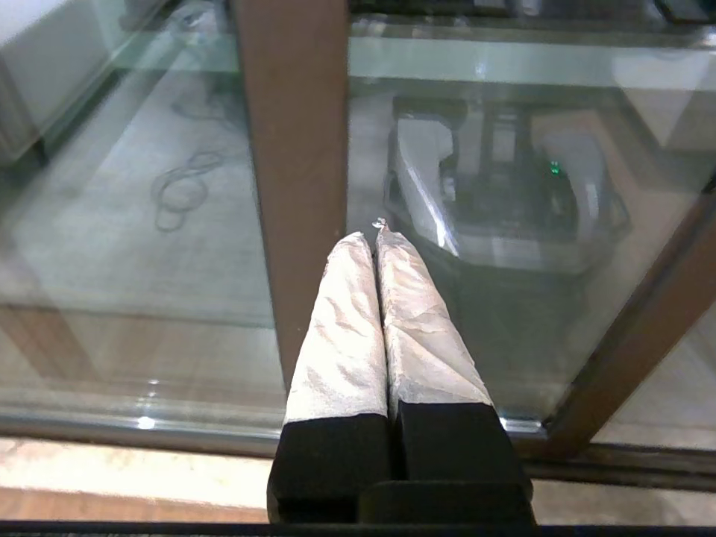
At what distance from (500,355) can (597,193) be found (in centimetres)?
31.4

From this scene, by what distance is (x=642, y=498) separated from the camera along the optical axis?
94.4 cm

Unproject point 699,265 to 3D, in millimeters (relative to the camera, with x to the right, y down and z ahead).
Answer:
(388, -3, 572)

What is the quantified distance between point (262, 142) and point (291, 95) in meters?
0.047

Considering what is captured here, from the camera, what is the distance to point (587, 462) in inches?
39.34

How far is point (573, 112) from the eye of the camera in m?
0.454

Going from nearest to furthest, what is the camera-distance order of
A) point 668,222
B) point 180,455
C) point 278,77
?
point 278,77 → point 668,222 → point 180,455

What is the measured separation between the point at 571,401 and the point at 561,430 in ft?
0.349

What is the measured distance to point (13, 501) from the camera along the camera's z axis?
856 millimetres

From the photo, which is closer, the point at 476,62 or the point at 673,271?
the point at 476,62

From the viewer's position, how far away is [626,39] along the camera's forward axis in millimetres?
403

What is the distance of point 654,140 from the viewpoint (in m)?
0.477

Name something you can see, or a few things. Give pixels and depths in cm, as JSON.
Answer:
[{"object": "plain brown stile", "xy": [298, 165], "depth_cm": 41.1}]

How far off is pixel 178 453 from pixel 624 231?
2.744 ft

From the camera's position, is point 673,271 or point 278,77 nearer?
point 278,77

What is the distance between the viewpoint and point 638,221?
1.807ft

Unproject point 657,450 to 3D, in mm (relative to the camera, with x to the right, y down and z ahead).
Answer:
(590, 361, 983)

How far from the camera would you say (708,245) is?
0.547 meters
